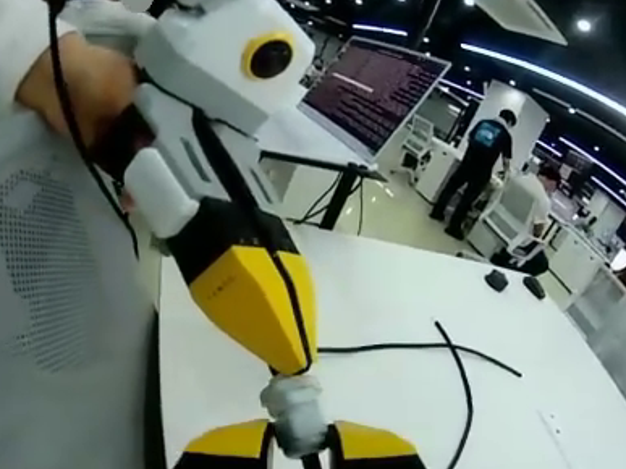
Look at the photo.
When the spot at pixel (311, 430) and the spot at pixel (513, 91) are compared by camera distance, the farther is the spot at pixel (513, 91).
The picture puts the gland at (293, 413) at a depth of 10.6 cm.
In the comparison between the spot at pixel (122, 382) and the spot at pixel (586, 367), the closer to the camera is the spot at pixel (122, 382).
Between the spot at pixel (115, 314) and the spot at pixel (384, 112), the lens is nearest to the spot at pixel (115, 314).
